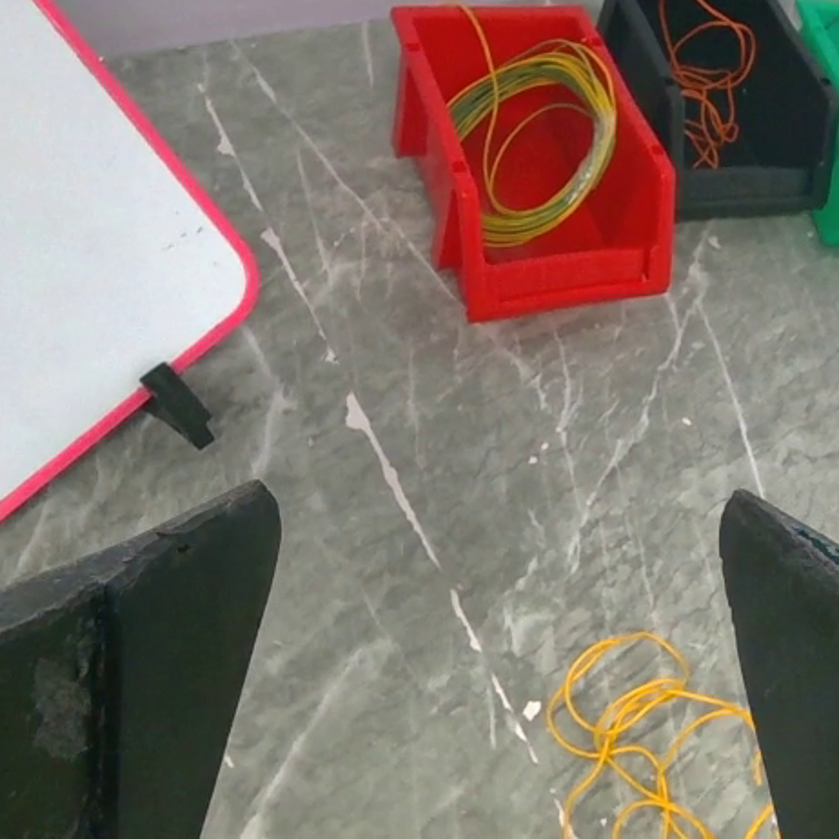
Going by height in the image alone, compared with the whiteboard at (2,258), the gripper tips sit lower.
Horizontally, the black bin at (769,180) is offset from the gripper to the right.
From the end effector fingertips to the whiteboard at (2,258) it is 258 millimeters.
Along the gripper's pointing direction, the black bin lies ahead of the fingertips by 344 millimeters.
